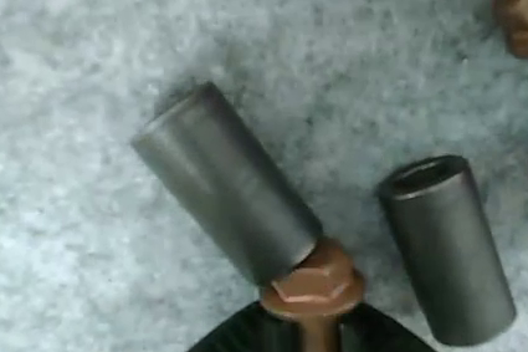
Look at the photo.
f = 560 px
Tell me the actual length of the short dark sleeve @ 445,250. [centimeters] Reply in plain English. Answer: From one end to the other, the short dark sleeve @ 445,250 is roughly 3.7 cm.
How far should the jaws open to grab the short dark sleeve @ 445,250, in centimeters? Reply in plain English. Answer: A grasp on the short dark sleeve @ 445,250 requires a jaw opening of about 1.8 cm.
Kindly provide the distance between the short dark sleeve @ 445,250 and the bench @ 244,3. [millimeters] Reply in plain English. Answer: The segment joining the short dark sleeve @ 445,250 and the bench @ 244,3 has a length of 58 mm.
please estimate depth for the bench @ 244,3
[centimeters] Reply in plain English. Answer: The estimated depth of the bench @ 244,3 from the camera is 10.2 cm.
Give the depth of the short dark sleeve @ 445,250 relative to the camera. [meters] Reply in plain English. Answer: The depth of the short dark sleeve @ 445,250 is 0.103 m.
